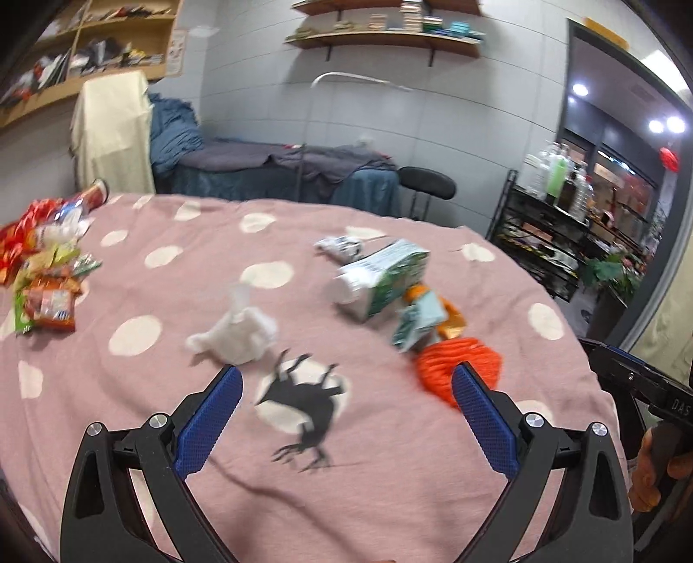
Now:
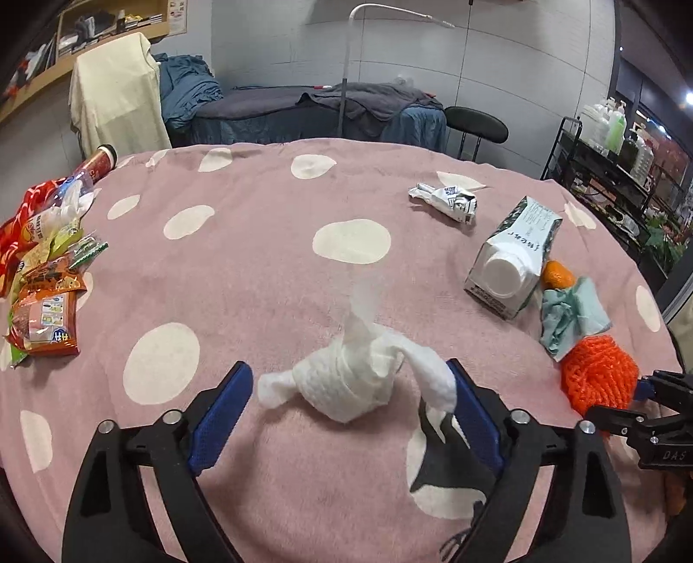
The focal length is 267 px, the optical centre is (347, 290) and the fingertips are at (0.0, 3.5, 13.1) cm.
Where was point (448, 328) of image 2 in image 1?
[308, 323]
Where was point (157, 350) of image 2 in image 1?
[132, 329]
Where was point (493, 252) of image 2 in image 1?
[339, 274]
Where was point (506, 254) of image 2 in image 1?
[346, 275]
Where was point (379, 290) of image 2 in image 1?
[272, 303]
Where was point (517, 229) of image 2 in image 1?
[370, 259]
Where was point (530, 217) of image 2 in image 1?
[390, 251]
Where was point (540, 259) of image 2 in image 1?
[382, 278]
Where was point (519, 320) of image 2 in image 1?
[373, 324]
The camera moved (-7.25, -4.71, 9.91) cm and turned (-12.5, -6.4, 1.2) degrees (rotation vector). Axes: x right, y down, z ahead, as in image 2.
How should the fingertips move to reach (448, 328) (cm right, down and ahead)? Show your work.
Match in image 1: (308, 323)
Lens distortion: small
With the camera's turn undone = (308, 323) rotated by (12.5, 6.4, -1.2) degrees = (338, 265)
Disparity in x = 338 - 448 = -110 px
Pixels from centre = 338 - 347 = -9 px
Depth = (focal length * move right - pixels from centre * move ahead) / disparity = (267 * (-7.25) - (-9) * 9.91) / (-110) = (-1935.75 - (-89.19)) / (-110) = -1846.56 / (-110) = 16.8 cm
Right of the camera ~ 6.7 cm
Down from the camera ~ 2.5 cm
Offset = (right, down, depth) - fingertips = (6.7, 2.5, 16.8) - (0.0, 3.5, 13.1) = (6.7, -1.0, 3.7) cm
Is that point where the fingertips would close? no
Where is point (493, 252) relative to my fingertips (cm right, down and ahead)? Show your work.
Match in image 1: (339, 274)
Lens distortion: too large to triangulate
Estimated depth ~ 15.3 cm
Right of the camera ~ 9.4 cm
Down from the camera ~ -2.5 cm
Offset = (right, down, depth) - fingertips = (9.4, -2.5, 15.3) - (0.0, 3.5, 13.1) = (9.4, -6.0, 2.2) cm
Is that point where the fingertips would close? no
